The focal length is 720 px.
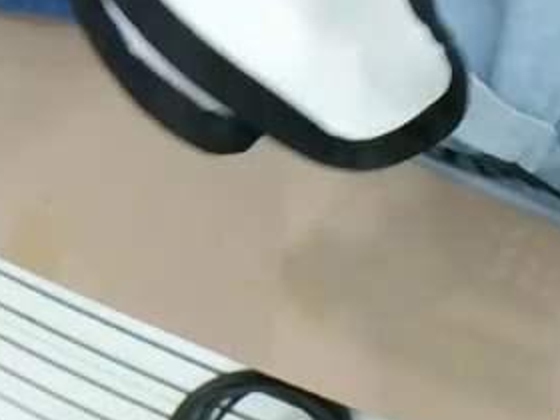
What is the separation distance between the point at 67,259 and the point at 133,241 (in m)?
0.052

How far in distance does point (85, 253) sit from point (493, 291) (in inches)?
10.46

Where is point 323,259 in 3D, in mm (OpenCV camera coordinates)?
(26, 30, 445)

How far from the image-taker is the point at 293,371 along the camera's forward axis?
1.498 ft

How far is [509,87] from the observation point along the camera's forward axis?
28.3 cm

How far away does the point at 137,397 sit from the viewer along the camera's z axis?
63.6 cm

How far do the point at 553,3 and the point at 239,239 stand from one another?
24.8 centimetres

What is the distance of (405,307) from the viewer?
0.438 m

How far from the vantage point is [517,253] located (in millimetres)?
422

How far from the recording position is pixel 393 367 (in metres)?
0.444

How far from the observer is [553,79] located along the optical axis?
290mm

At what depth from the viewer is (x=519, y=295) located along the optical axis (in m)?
0.423

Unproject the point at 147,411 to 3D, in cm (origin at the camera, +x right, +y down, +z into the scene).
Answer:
(-12.4, 17.9, 63.5)

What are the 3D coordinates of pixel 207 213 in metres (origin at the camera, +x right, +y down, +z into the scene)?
(-0.046, 0.002, 0.457)

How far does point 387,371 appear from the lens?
0.445 meters

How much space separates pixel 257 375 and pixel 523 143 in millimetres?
366
